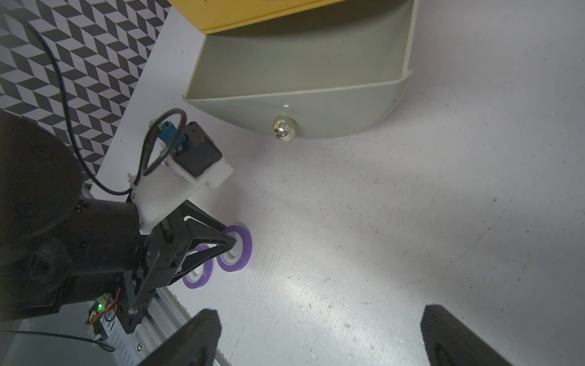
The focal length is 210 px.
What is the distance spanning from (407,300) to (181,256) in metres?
0.201

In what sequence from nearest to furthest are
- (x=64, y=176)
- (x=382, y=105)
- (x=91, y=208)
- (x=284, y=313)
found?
(x=64, y=176)
(x=382, y=105)
(x=91, y=208)
(x=284, y=313)

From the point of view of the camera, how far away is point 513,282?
0.467 ft

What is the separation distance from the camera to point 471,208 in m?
0.164

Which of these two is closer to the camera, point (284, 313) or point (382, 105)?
point (382, 105)

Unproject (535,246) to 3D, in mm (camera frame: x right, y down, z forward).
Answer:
(174, 42, 142)

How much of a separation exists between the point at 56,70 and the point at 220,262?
42.0 centimetres

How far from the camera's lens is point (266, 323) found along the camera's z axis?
0.727 feet

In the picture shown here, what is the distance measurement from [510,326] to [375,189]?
13.0 cm

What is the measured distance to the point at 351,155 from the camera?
21.9 cm

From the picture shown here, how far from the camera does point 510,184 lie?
0.157m

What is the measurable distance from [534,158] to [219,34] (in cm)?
31.0

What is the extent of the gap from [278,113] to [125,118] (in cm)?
51.1

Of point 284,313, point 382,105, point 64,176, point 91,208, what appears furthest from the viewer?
point 284,313

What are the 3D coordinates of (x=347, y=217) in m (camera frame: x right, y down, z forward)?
(0.055, 0.032, 0.207)

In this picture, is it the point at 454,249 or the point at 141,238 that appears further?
the point at 141,238

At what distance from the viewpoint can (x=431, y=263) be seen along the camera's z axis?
16.7cm

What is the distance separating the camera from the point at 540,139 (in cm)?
15.5

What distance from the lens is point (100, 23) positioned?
499 mm

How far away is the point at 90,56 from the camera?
0.502 meters

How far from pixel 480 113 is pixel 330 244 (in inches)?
6.72

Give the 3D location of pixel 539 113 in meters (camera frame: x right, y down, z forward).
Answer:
(0.194, -0.051, 0.159)

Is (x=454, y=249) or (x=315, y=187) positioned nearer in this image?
(x=454, y=249)
